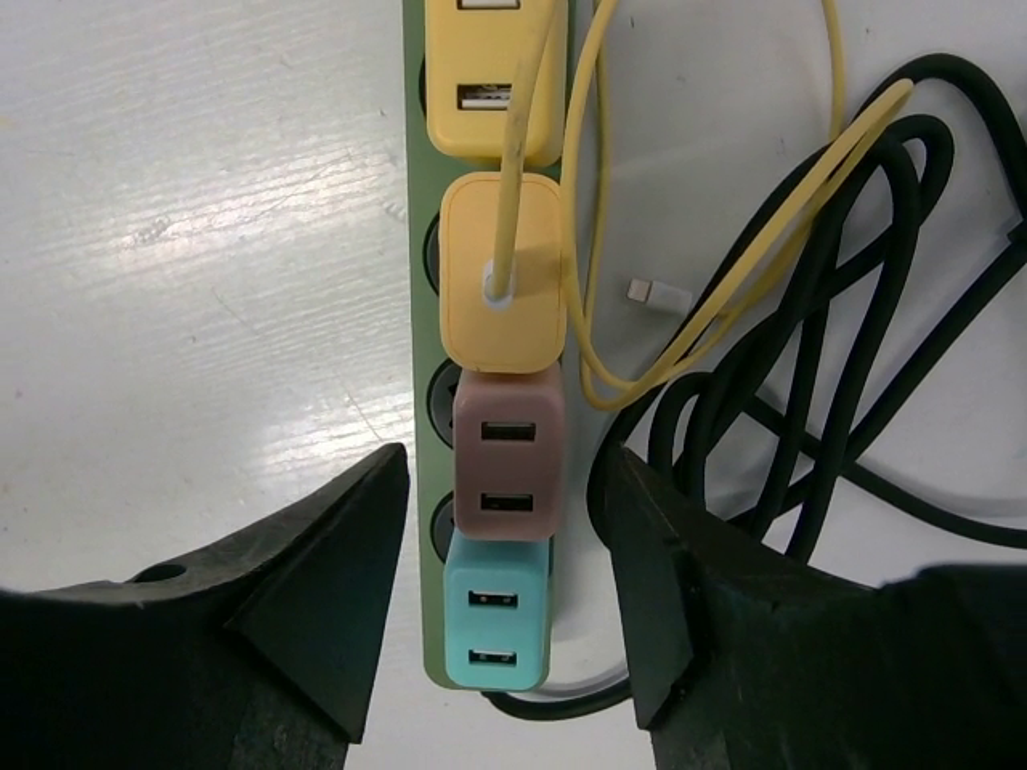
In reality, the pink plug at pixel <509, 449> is 1.0 in wide.
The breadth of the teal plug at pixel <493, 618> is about 1.0 in.
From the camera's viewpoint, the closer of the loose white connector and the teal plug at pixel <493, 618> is the teal plug.
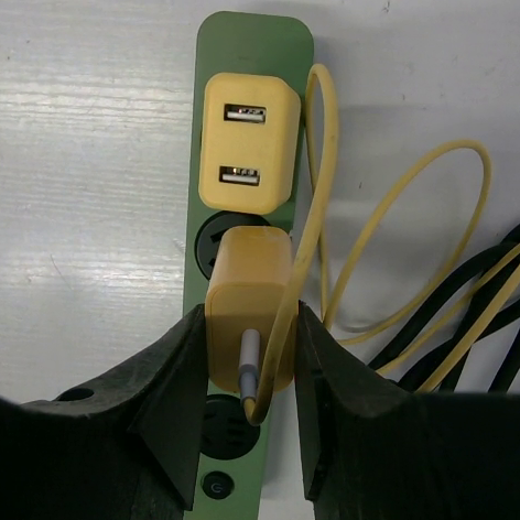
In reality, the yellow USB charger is 1.1 in wide.
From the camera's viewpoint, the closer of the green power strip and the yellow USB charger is the yellow USB charger.
